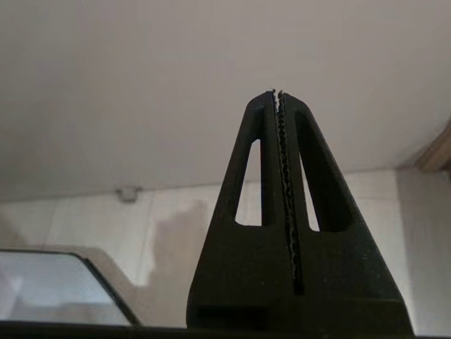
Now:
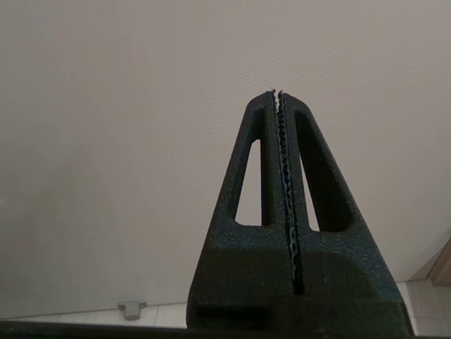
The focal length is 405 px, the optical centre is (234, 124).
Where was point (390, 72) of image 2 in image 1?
out of view
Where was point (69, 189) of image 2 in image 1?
[45, 85]
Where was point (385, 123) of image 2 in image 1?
[396, 13]
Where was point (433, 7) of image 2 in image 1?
out of view
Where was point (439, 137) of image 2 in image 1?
out of view
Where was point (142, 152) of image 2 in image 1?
[121, 45]
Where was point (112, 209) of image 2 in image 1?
[95, 105]
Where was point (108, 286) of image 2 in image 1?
[101, 176]
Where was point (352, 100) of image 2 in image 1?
out of view
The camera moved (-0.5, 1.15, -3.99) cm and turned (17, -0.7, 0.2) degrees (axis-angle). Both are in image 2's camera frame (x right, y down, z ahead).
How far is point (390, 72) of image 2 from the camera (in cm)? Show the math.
In image 1: out of view, so can't triangulate
Depth: about 38.7 cm
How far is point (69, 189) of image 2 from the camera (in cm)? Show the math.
In image 1: (45, 85)
Lens distortion: small
Without the rotation = (45, 85) rotated by (-17, 0.7, -0.2) degrees = (48, 207)
Parallax in x = 48 - 69 = -21 px
Pixels from centre = 48 - 234 = -186 px
Depth = (focal length * move right - pixels from centre * move ahead) / parallax = (405 * (-0.5) - (-186) * (-3.99)) / (-21) = (-202.5 - 742.14) / (-21) = -944.64 / (-21) = 45.0 cm
